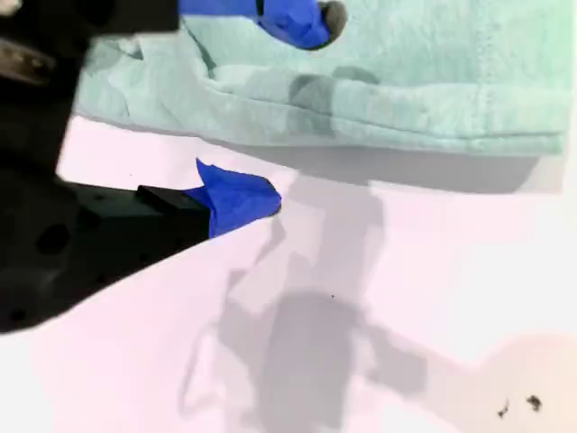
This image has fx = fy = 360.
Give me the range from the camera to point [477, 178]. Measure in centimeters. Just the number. 10.8
